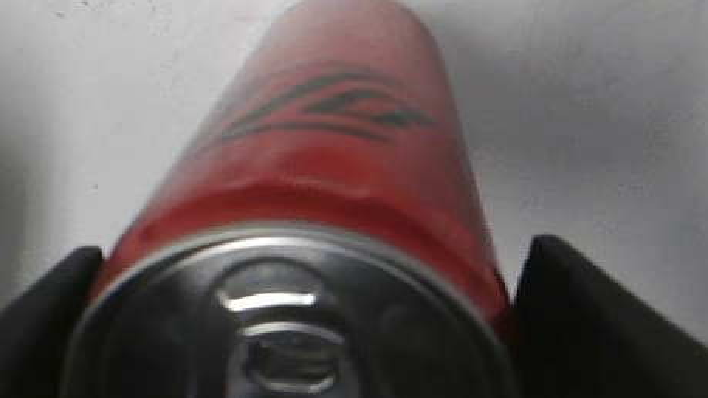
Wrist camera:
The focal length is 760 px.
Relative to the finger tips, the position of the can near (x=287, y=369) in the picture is lower.
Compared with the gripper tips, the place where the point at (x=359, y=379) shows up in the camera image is lower.
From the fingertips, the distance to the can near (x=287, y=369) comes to 1.4 in.
